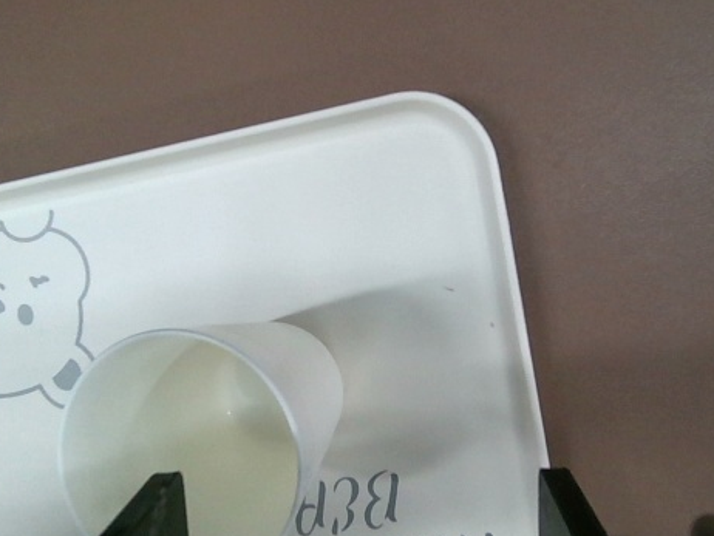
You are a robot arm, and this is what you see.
Q: Can you tell how far the tray @ (368, 200) is from the camera in cm? Roughly is fine.
A: Roughly 24cm
